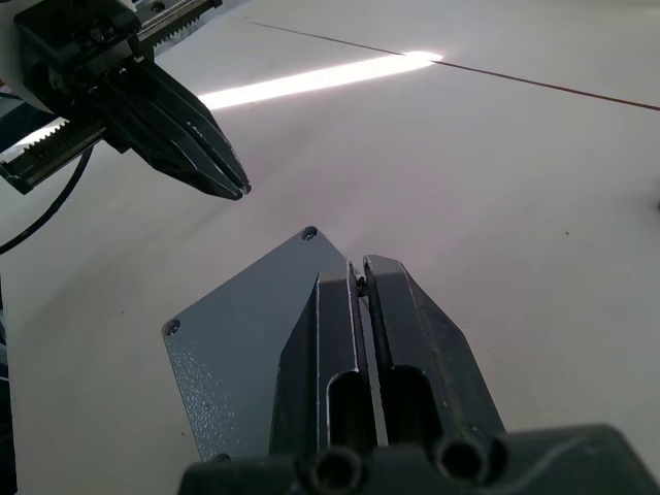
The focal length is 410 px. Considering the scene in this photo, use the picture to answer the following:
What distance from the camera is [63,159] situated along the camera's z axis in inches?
6.55

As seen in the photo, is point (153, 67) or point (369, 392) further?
point (153, 67)

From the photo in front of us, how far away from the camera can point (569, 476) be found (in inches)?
1.81

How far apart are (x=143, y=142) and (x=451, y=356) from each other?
0.144 m

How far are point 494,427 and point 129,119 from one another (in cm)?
16.1

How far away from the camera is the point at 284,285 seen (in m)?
0.139

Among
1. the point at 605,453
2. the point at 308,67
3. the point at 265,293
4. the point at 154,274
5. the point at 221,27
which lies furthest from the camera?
the point at 221,27

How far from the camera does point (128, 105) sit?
15.7 centimetres

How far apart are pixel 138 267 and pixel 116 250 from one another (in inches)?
1.35

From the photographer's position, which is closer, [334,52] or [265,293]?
[265,293]

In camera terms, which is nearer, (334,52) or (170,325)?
(170,325)

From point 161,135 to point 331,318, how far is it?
11.8 centimetres

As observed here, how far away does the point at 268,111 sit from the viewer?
0.375 metres

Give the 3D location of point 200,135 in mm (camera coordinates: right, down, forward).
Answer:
(-51, -44, 159)

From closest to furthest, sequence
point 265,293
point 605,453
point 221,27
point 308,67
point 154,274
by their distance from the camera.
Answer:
1. point 605,453
2. point 265,293
3. point 154,274
4. point 308,67
5. point 221,27

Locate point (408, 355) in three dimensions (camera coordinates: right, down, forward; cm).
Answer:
(1.3, 1.7, 6.5)

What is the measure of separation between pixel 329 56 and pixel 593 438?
0.438m

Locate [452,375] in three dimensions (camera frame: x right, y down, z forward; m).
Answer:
(0.019, 0.020, 0.063)

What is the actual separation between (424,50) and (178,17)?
27.3 cm

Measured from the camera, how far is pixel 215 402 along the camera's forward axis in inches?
4.79

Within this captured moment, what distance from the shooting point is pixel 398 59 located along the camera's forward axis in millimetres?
383

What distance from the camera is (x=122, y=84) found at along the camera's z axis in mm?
158

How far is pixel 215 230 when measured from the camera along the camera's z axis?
28.5 centimetres
